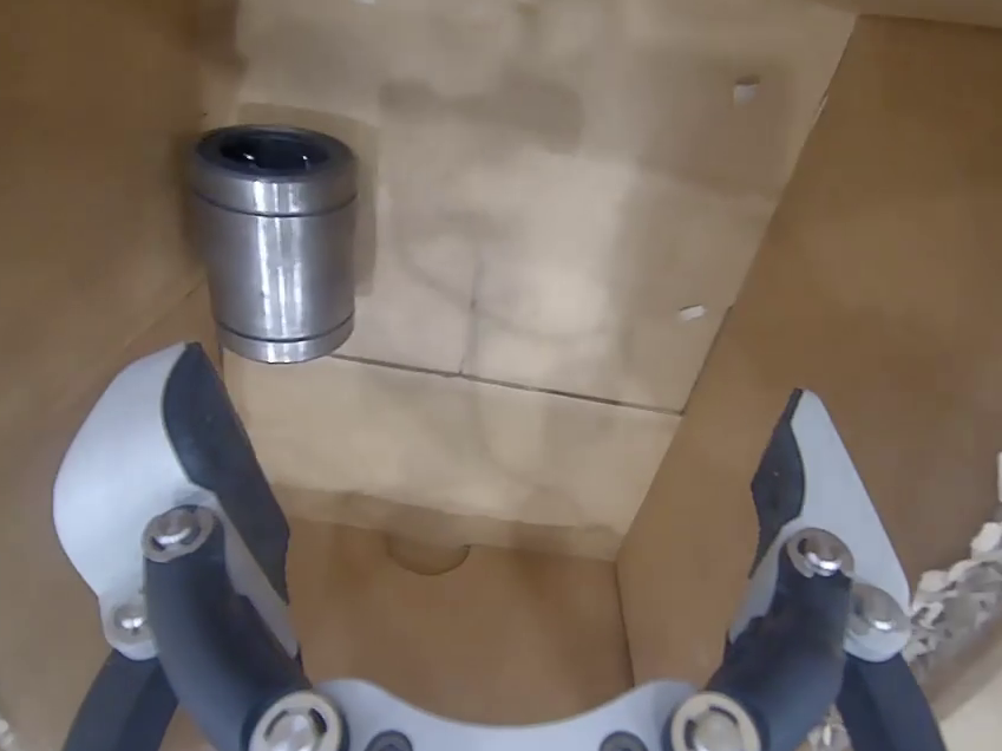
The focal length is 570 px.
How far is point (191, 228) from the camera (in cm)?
20.6
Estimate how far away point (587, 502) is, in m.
0.315
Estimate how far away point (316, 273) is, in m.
0.188
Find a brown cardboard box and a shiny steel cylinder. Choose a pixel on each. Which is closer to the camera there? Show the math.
Brown cardboard box: at (984, 223), depth ≈ 12.6 cm
Shiny steel cylinder: at (277, 256), depth ≈ 17.8 cm
Compare the depths: 12.6 < 17.8
Closer: brown cardboard box
